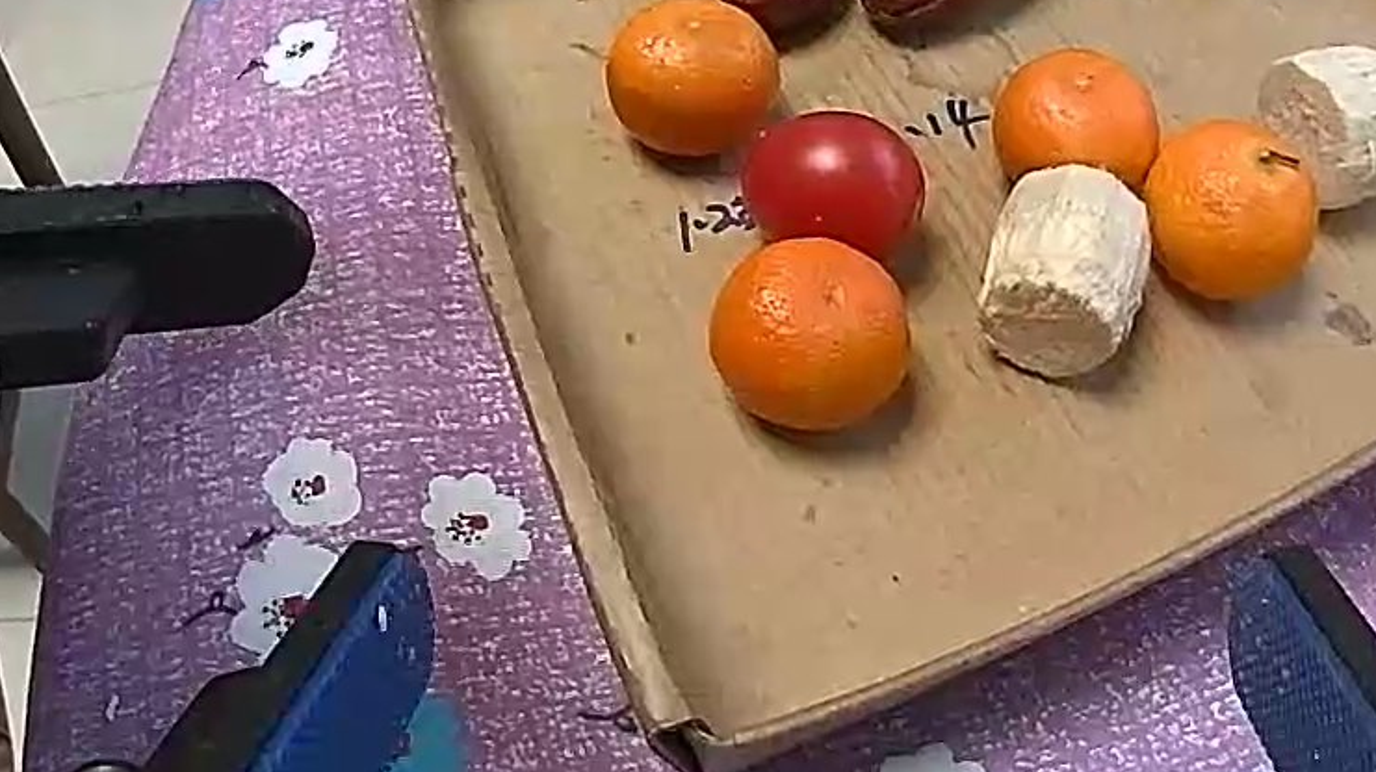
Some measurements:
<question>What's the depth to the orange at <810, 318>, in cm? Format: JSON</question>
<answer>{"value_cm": 18.1}</answer>
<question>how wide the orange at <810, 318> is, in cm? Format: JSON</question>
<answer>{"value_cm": 3.2}</answer>
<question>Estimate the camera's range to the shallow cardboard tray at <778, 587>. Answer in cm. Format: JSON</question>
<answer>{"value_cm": 18.0}</answer>
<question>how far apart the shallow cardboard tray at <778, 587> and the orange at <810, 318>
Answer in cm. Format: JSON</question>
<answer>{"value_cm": 4.4}</answer>
